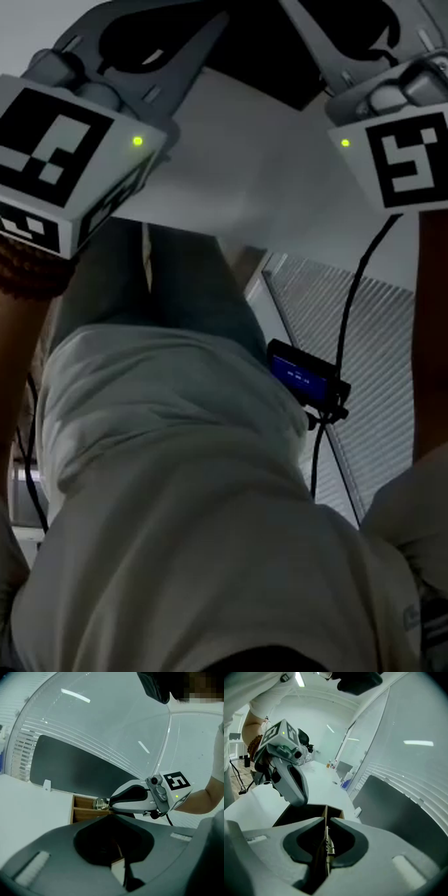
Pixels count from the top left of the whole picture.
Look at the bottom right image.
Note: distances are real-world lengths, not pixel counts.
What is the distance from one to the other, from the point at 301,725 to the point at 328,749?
5.237 ft

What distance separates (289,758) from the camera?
12.4 centimetres

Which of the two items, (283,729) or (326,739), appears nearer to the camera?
(283,729)

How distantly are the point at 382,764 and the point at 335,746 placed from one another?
8.252 feet

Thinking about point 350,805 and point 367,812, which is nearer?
point 367,812

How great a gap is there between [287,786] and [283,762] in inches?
2.14

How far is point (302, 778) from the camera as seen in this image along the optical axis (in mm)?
142

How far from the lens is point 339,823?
0.083 metres

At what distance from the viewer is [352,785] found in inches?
24.96

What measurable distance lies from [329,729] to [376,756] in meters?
2.688

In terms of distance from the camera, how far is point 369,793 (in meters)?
0.394

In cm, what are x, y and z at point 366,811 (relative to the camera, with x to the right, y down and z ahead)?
(17.8, 15.6, 35.7)

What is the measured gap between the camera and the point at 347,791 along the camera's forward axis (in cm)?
68.4

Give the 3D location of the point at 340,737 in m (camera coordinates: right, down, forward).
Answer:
(0.205, -1.832, 2.338)

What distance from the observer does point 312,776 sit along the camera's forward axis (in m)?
0.698

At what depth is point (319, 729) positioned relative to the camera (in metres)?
2.165

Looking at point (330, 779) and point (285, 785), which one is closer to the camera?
point (285, 785)

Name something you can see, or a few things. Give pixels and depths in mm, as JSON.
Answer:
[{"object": "white table", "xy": [318, 781], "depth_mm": 633}]
